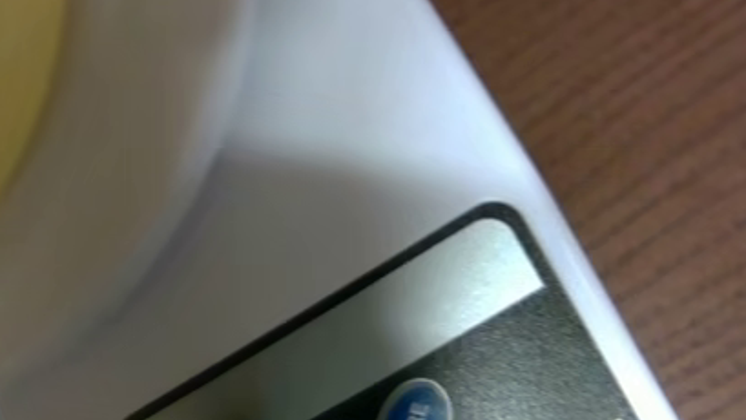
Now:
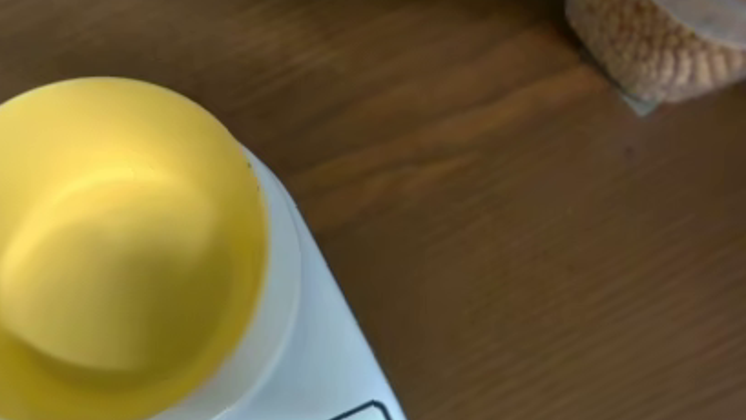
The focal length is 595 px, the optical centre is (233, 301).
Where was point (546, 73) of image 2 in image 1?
out of view
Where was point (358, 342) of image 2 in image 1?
[435, 48]
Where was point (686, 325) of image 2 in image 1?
out of view
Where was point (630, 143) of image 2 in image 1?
out of view
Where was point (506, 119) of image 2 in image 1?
out of view
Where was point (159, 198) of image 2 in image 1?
out of view
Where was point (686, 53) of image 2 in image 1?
out of view
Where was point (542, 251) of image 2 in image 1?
out of view
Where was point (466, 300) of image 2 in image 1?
out of view
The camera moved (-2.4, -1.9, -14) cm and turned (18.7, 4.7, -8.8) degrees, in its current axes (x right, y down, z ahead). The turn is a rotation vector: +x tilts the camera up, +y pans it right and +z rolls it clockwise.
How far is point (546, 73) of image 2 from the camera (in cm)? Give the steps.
Same point in image 1: out of view, so can't triangulate
Estimated depth ~ 28.3 cm
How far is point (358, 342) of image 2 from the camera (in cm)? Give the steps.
Same point in image 1: (435, 48)
Lens distortion: small
With the camera's turn undone = (435, 48) rotated by (-18.7, -4.7, 8.8) degrees = (388, 285)
Parallax in y = 285 - 342 = -57 px
Pixels from centre = 285 - 301 = -16 px
Depth = (focal length * move down - pixels from centre * move ahead) / parallax = (595 * (-1.9) - (-16) * (-14)) / (-57) = (-1130.5 - 224) / (-57) = -1354.5 / (-57) = 23.8 cm
